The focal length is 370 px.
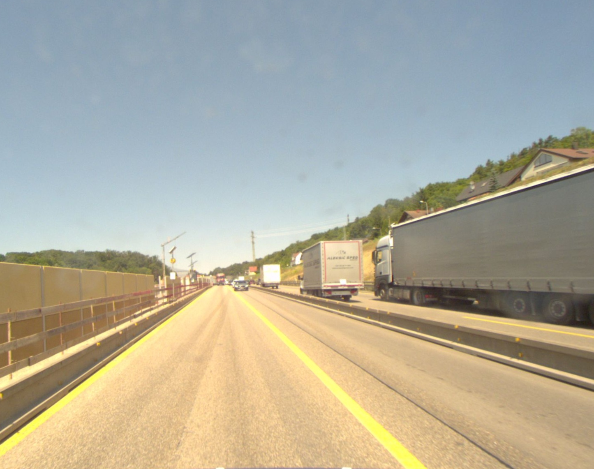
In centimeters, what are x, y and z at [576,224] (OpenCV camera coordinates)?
(667, -12, 1108)

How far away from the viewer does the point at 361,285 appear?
20.4 meters

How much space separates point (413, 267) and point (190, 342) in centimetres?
1222

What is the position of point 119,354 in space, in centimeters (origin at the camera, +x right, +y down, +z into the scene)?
(-383, 255, 722)

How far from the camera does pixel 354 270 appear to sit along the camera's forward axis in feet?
67.0

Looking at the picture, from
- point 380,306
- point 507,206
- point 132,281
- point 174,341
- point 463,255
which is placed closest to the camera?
point 174,341

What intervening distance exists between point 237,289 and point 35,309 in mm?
33632

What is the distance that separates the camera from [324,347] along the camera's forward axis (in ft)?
28.8

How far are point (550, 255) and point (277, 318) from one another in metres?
8.60

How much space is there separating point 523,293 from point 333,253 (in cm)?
916

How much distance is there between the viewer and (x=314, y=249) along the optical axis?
22.4 m

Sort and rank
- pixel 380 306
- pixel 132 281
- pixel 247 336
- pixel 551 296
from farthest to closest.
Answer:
pixel 132 281, pixel 380 306, pixel 551 296, pixel 247 336

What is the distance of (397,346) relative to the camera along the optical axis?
890 centimetres

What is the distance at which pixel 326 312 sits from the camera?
649 inches

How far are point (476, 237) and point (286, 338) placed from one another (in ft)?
27.3

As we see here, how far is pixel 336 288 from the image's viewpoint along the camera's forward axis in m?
20.2

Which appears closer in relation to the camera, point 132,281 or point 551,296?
point 551,296

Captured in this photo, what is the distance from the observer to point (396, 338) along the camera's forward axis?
32.9 ft

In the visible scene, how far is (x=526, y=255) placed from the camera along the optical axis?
492 inches

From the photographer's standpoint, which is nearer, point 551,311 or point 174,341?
point 174,341

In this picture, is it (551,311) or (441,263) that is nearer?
(551,311)

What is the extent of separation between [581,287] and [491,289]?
10.1 feet

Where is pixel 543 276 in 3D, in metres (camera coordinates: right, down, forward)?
(6.51, 1.25, 11.86)
